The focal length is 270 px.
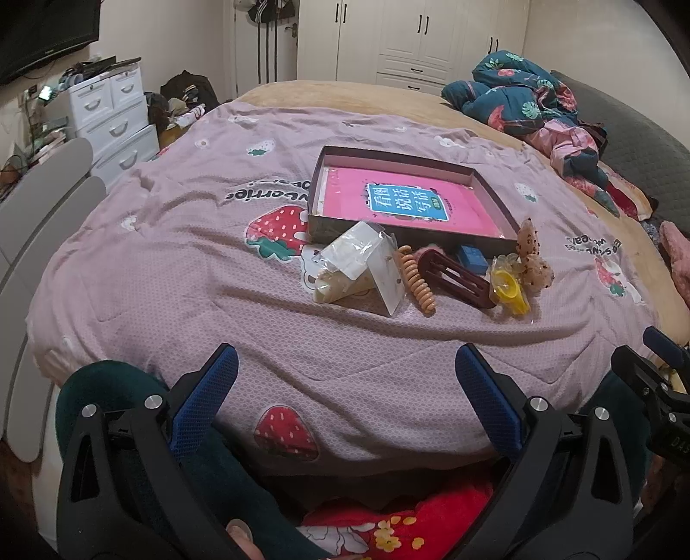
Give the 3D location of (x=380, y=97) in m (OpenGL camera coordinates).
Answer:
(0.172, 0.854, -1.068)

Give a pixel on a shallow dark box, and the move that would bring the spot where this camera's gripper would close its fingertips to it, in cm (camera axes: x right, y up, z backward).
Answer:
(424, 235), offset (9.4, 8.0, -16.8)

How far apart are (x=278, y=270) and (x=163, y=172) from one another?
1.177 ft

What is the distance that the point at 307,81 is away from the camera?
4.444 feet

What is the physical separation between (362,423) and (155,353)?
0.19m

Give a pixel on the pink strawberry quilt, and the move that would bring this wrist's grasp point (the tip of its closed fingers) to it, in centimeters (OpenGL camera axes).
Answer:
(172,275), offset (-19.2, 3.3, -12.2)

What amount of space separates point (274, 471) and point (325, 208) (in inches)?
12.98

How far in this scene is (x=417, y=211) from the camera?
38.1 centimetres

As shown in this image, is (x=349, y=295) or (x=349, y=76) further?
(x=349, y=76)

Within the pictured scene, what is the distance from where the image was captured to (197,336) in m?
0.21

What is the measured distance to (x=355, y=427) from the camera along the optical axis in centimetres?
18.2

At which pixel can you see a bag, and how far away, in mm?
(510, 293), 247 mm

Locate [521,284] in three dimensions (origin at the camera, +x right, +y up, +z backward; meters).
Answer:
(0.216, -0.013, -0.272)

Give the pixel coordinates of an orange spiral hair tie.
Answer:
(418,280)

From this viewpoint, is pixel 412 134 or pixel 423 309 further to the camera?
pixel 412 134

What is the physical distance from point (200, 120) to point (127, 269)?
61.1cm

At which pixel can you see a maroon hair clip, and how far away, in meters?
(453, 271), 0.273 meters

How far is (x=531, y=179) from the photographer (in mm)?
535

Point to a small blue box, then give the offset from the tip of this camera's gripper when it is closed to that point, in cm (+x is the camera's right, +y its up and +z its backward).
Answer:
(472, 257), offset (15.1, 5.5, -15.7)

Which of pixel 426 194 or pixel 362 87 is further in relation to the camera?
pixel 362 87

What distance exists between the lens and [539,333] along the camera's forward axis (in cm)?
23.8

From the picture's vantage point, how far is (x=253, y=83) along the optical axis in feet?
8.32

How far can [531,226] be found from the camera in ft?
0.83
